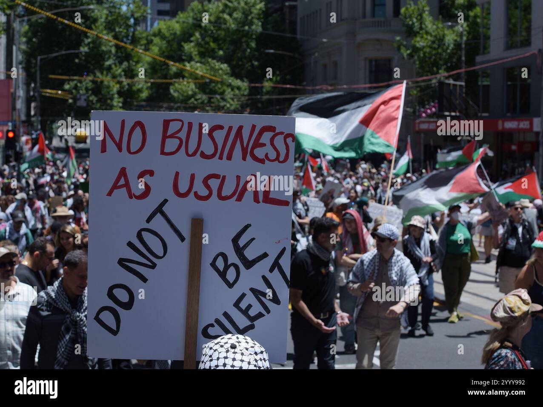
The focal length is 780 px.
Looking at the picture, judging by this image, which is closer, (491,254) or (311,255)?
(311,255)

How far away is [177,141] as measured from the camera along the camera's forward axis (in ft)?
11.8

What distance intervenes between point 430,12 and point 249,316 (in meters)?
55.5

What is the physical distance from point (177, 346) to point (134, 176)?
2.65ft

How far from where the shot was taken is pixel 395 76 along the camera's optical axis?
16.3 m

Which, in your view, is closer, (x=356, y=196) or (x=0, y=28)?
(x=356, y=196)

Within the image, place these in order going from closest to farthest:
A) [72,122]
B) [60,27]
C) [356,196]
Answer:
[72,122]
[356,196]
[60,27]

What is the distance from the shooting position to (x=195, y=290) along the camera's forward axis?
355cm

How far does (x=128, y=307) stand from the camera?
3.58 meters

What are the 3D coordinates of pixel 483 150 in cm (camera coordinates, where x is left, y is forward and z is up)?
(-318, 1164, 80)

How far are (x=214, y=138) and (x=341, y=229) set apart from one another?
5.71m

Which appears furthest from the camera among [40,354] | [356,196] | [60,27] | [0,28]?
[60,27]

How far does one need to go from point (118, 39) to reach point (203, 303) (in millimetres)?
58624

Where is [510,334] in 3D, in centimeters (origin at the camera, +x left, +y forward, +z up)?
(-128, 414, -70)

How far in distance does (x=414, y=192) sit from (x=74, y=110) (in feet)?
176

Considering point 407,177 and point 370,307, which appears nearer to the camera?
point 370,307

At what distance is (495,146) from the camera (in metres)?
40.6

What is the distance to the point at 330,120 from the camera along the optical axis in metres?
9.28

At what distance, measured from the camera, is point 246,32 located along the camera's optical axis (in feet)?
219

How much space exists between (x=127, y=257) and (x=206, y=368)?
84 centimetres

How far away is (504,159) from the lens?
1570 inches

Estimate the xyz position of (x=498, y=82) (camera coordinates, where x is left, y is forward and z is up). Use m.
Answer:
(-11.24, 38.34, 5.99)

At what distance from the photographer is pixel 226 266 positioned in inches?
140
